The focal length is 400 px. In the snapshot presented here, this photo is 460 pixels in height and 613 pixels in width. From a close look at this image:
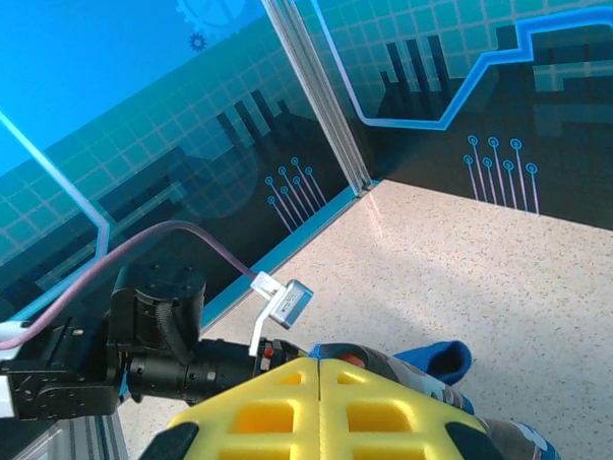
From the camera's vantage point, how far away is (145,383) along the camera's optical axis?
1.074 feet

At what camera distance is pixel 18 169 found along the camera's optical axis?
625 mm

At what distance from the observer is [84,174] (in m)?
0.674

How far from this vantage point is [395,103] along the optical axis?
711 mm

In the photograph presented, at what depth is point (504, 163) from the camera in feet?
1.978

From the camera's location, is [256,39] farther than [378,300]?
Yes

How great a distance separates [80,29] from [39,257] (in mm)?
373

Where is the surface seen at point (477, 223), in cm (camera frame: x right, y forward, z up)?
(28.4, 65.5, 1.0)

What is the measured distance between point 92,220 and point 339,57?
0.540 meters

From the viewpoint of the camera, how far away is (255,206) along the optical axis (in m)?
0.855

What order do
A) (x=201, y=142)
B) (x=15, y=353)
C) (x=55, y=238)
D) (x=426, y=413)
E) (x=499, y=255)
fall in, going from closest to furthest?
(x=426, y=413)
(x=15, y=353)
(x=499, y=255)
(x=55, y=238)
(x=201, y=142)

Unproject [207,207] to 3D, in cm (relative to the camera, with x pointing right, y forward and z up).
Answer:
(-19.7, 80.0, 4.5)

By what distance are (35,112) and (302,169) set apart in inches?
19.50

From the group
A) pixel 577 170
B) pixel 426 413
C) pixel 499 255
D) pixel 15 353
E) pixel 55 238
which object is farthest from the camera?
pixel 55 238

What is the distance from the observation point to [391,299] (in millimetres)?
613

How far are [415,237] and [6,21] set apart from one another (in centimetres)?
70.5

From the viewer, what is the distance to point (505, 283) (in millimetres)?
540

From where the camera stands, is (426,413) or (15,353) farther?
(15,353)

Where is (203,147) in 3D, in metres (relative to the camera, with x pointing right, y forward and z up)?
(-0.196, 0.766, 0.158)

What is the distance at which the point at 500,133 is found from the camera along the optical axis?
57.6 cm

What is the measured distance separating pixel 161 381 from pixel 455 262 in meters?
0.458

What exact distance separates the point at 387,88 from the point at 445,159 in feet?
0.536

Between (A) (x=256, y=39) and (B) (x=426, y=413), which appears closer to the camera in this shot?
(B) (x=426, y=413)
